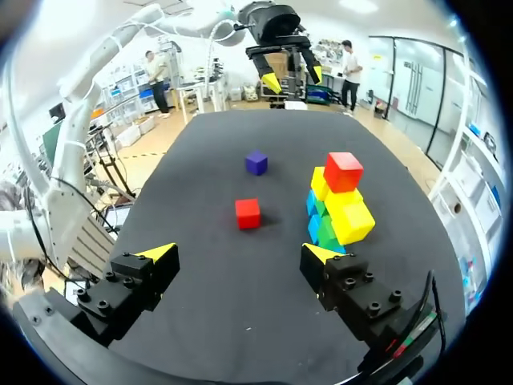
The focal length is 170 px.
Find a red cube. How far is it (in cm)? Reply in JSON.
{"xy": [345, 170], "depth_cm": 13.5}
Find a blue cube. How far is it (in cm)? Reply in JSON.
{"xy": [314, 224], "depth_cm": 20.6}
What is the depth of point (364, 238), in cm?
19.8
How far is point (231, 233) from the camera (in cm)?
23.0
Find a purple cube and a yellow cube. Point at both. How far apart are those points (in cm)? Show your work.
Purple cube: at (255, 160), depth ≈ 30.5 cm
Yellow cube: at (355, 222), depth ≈ 12.6 cm
Gap in the image plane ≈ 11.3 cm
Depth gap = 30.5 - 12.6 = 17.9 cm
Straight-line distance = √(gap in the image plane² + depth gap²) = √(11.3² + 17.9²) = 21.2 cm
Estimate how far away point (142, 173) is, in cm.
171.6
